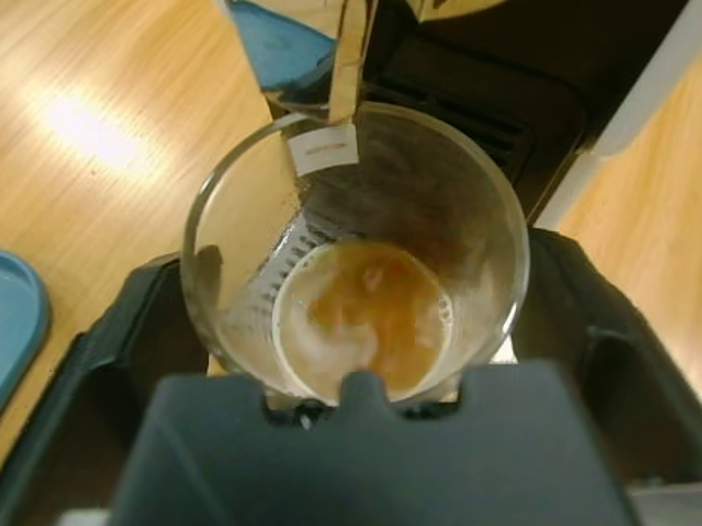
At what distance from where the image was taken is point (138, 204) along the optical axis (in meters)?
0.23

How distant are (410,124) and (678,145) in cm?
20.1

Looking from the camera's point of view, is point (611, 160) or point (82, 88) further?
point (82, 88)

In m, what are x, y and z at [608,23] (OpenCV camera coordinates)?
(0.041, -0.038, 0.072)

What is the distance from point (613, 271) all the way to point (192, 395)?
20.2cm

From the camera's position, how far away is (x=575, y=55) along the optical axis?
0.260 ft

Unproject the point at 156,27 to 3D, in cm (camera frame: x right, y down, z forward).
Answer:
(-12.0, -14.5, 28.3)

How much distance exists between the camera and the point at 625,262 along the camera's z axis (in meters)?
0.20

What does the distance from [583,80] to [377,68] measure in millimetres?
41

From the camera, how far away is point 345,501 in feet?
0.14

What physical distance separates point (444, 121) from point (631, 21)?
0.04 m

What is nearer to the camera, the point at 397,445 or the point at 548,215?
the point at 397,445

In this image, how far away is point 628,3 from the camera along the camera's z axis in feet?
0.22

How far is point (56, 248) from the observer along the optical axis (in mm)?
221

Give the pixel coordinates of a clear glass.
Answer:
(357, 251)

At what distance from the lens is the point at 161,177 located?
23.6cm

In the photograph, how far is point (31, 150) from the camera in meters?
0.25

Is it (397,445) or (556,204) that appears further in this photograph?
(556,204)
